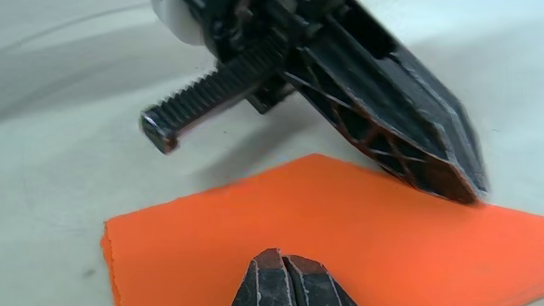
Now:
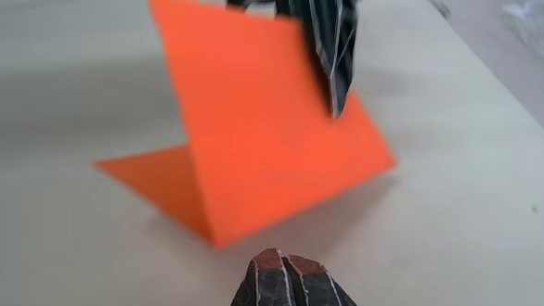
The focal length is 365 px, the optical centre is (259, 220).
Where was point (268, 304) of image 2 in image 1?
on the gripper
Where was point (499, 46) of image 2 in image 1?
out of view
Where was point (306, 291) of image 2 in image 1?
on the gripper
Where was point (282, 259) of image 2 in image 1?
on the gripper
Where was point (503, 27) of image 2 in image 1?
out of view
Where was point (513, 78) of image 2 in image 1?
out of view
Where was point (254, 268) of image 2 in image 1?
on the gripper
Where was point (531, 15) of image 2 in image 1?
out of view
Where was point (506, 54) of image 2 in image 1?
out of view
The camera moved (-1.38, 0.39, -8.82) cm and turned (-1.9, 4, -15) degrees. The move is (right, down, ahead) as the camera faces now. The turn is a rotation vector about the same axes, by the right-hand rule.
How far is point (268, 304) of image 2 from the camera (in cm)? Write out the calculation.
Same point in image 1: it moves with the camera, so can't triangulate
Depth by eye ≈ 6.8 cm
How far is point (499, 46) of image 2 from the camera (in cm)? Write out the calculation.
Same point in image 1: out of view, so can't triangulate
Depth by eye ≈ 29.5 cm
